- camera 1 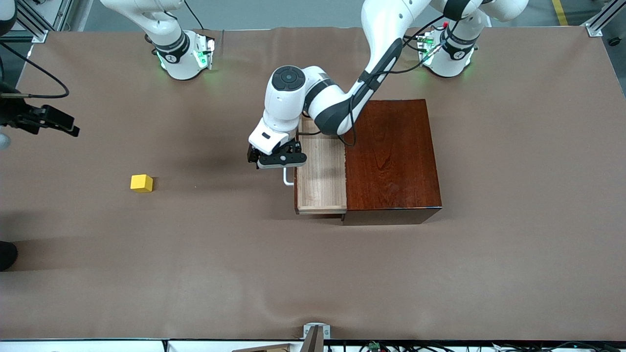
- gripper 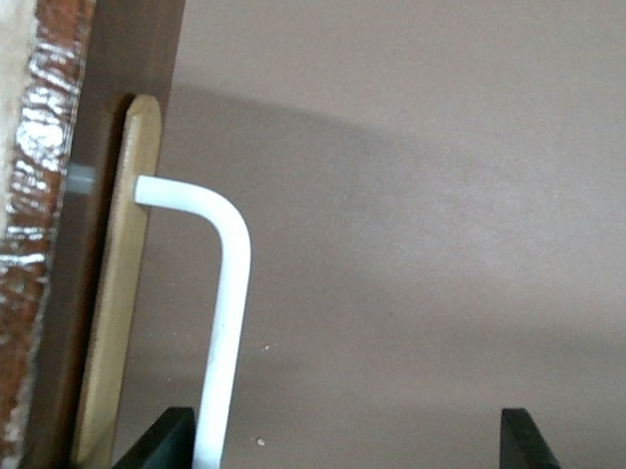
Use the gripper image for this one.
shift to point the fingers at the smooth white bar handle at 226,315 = Left 2.5 centimetres; up 4.9 centimetres
